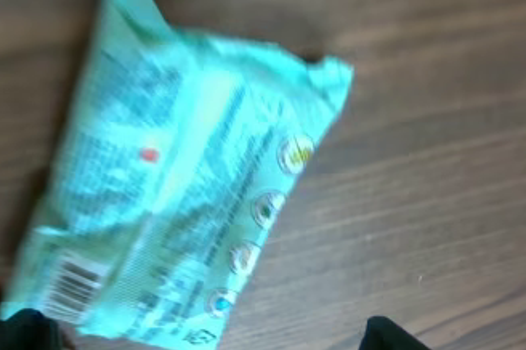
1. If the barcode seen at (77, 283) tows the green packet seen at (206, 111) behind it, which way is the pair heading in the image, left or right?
Left
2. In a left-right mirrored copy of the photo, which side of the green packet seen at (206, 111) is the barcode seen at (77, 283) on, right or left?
Right
